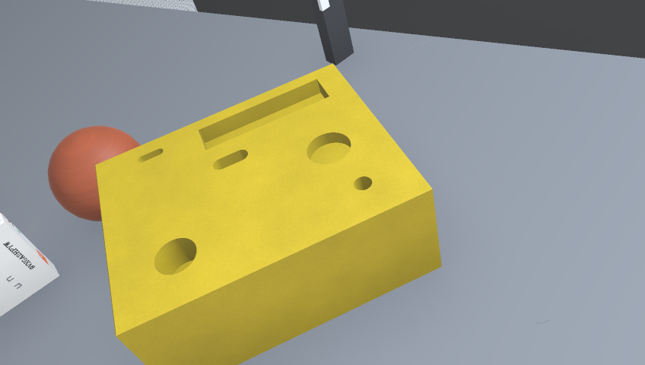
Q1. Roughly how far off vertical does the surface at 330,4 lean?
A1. 0 degrees.

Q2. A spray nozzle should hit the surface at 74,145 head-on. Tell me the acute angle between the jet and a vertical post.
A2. 9 degrees.

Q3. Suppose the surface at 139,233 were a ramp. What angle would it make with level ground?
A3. 0 degrees.

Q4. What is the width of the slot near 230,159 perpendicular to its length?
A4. 0.8 cm.

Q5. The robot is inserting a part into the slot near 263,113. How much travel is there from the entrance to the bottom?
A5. 0.9 cm.

